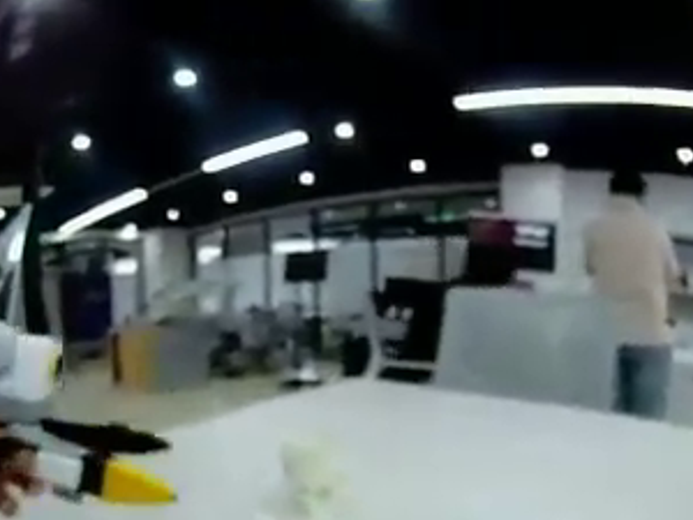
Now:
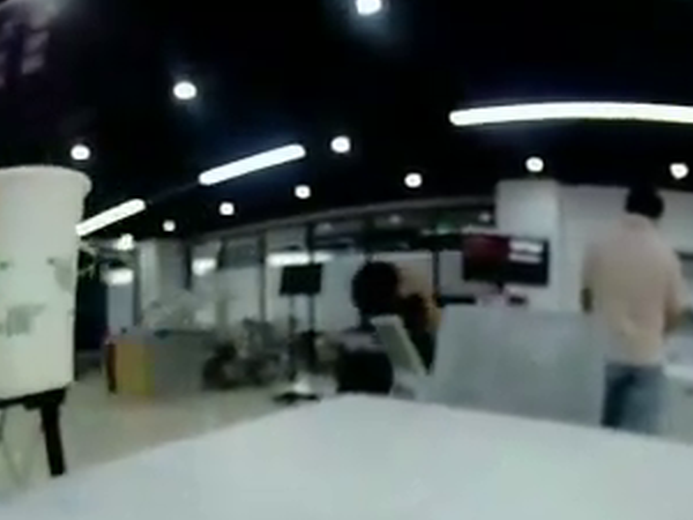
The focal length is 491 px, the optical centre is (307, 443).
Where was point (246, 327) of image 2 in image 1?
[251, 314]
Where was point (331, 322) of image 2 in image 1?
[337, 308]
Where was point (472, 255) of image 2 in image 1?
[477, 240]
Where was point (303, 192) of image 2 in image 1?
[307, 179]
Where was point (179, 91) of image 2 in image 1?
[178, 78]
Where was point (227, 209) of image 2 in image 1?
[231, 196]
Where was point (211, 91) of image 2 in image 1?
[211, 78]
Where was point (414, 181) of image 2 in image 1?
[418, 167]
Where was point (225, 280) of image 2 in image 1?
[230, 268]
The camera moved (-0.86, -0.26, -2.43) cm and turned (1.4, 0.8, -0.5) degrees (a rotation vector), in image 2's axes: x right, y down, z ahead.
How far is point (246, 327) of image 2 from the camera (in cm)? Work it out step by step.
Same point in image 1: (251, 314)
Lens distortion: small
Without the rotation = (251, 314) rotated by (-1.4, -0.8, 0.5) degrees = (245, 326)
Shift in x = 245 - 246 = -1 px, too small to triangulate
Estimated depth ≈ 598.0 cm
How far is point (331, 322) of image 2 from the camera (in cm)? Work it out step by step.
Same point in image 1: (337, 308)
Lens distortion: small
Without the rotation = (337, 308) rotated by (-1.4, -0.8, 0.5) degrees = (331, 321)
Shift in y = 321 - 322 = -1 px, too small to triangulate
Estimated depth ≈ 608.1 cm
